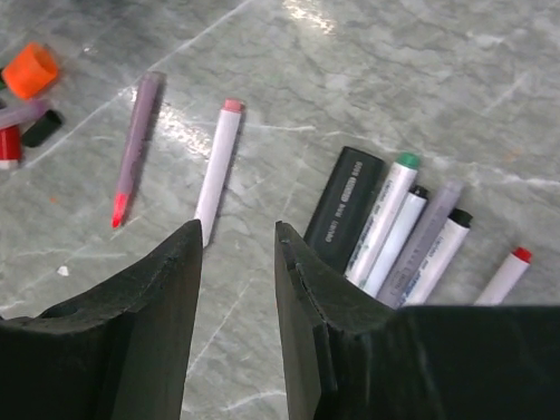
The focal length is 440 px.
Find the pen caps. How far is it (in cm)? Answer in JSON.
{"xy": [31, 69], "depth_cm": 28.9}
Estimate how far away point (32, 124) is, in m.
0.31
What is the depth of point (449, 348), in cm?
3.2
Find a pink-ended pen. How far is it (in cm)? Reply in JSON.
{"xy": [219, 175], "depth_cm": 27.1}
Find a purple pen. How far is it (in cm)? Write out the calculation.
Pixel: (136, 142)
Edges: (118, 226), (154, 71)
Size in pixels = √((154 − 118)² + (226 − 71)²) = 159 px
Actual size ≈ 10.7 cm
Depth = focal length × actual size / size in pixels = 440 × 10.7 / 159 = 29.6 cm
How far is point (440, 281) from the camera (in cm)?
24.4
